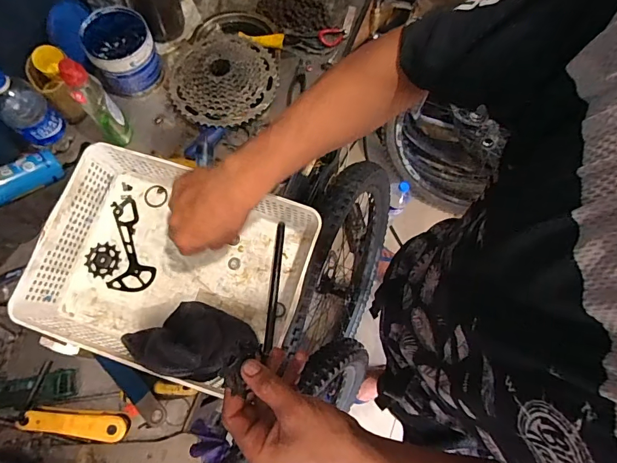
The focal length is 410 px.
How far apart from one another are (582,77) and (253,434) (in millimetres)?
364

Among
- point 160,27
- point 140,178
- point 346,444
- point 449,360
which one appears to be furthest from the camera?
point 160,27

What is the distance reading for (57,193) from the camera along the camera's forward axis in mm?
655

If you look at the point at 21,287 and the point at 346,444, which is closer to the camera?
the point at 346,444

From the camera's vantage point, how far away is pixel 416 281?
492 mm

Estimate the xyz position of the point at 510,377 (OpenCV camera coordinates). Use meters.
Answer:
(0.147, 0.106, 0.295)

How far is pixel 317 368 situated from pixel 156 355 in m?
0.43

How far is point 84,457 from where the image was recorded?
517mm

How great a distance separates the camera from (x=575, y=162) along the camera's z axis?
24.2cm

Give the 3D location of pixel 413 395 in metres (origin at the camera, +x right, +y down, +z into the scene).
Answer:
(0.143, 0.222, 0.551)

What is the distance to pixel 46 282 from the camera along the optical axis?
1.737ft

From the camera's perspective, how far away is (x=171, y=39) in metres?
0.72

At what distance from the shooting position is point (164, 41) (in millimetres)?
717

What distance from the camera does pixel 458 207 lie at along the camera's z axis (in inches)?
58.50

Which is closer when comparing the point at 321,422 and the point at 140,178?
the point at 321,422

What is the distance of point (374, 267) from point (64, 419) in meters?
1.01

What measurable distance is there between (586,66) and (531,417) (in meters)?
0.23

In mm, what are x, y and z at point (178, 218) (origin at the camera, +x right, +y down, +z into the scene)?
(-143, -15, 447)

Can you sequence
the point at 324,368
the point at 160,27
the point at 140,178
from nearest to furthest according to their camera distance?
1. the point at 140,178
2. the point at 160,27
3. the point at 324,368

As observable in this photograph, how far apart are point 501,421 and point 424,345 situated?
0.13 metres

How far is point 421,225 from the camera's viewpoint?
1601 millimetres

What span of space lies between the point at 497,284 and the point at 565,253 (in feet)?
0.25

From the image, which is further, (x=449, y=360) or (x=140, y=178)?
(x=140, y=178)
